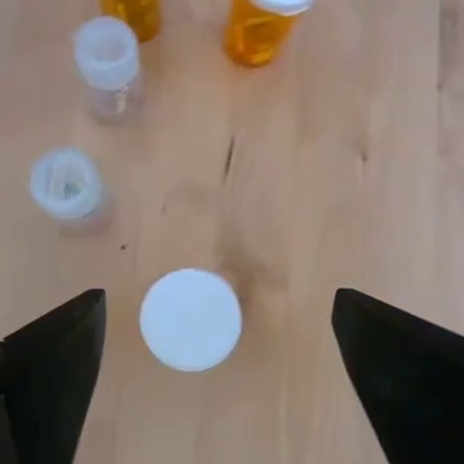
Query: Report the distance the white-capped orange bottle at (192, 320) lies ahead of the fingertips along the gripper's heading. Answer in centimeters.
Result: about 6.7 centimeters
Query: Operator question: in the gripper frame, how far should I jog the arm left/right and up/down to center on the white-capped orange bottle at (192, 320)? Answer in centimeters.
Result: left 0.3 centimeters; down 4.2 centimeters
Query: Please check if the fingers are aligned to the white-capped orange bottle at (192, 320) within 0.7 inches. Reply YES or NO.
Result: NO
